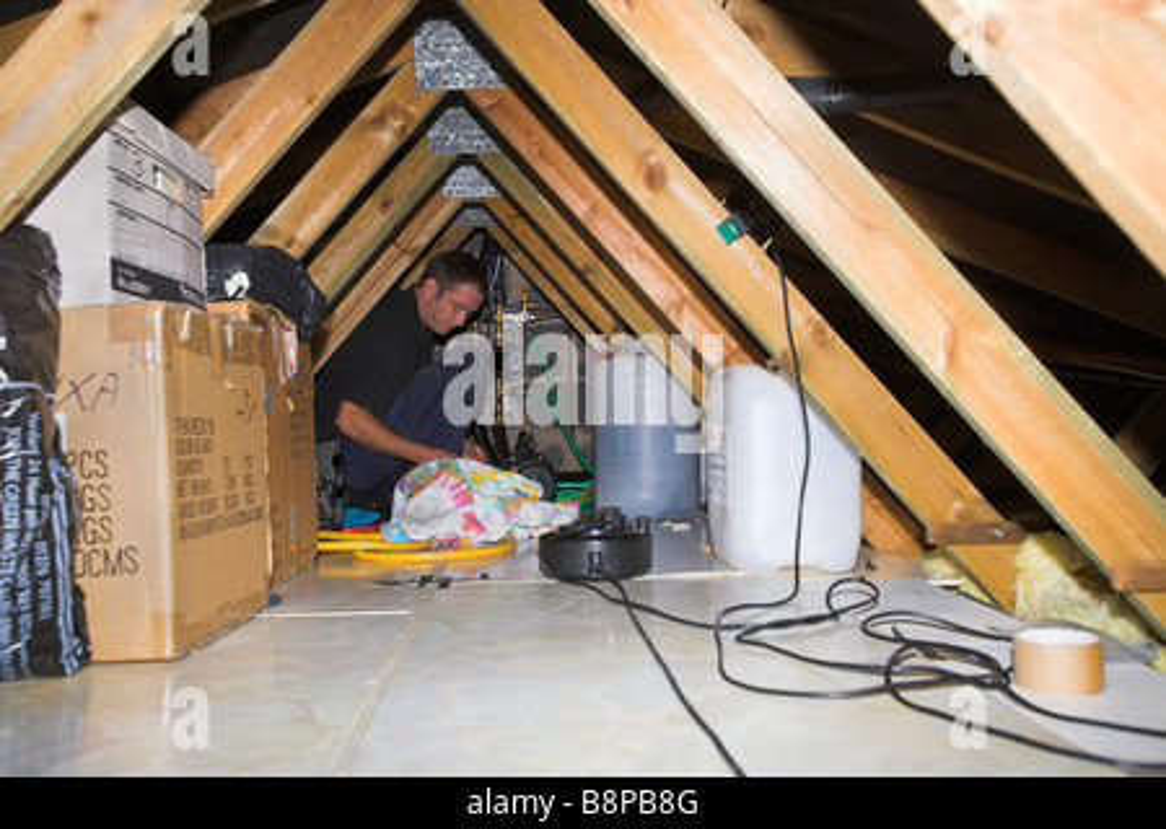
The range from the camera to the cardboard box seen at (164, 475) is 147.5 centimetres.
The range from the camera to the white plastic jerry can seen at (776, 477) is 197.2 centimetres.
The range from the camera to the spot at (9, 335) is 139.8 centimetres.
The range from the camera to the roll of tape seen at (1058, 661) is 132.3 centimetres.
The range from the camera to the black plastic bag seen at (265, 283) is 197.8 centimetres.
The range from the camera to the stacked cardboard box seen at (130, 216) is 156.8 centimetres.
